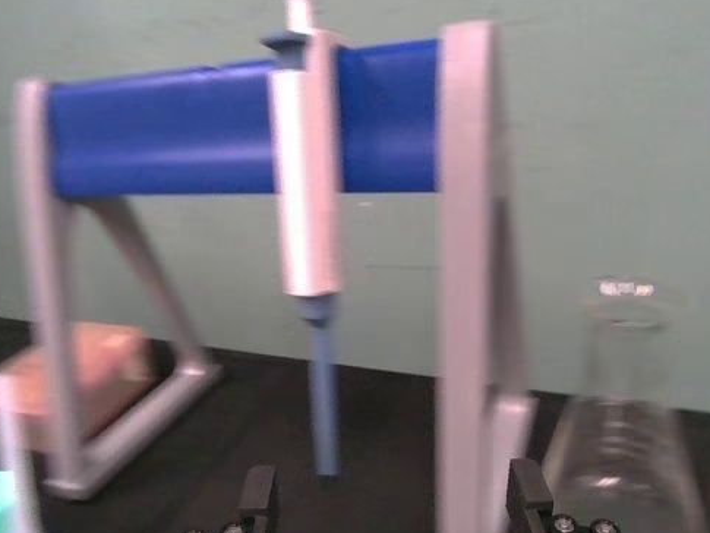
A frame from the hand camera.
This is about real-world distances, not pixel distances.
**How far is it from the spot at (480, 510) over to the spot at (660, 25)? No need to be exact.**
Approx. 47 centimetres

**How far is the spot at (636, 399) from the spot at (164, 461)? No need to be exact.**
Approx. 33 centimetres

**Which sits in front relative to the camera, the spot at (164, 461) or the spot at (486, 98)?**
The spot at (486, 98)

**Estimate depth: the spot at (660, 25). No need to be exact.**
Approx. 52 centimetres

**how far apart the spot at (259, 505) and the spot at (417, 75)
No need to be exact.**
Approx. 19 centimetres

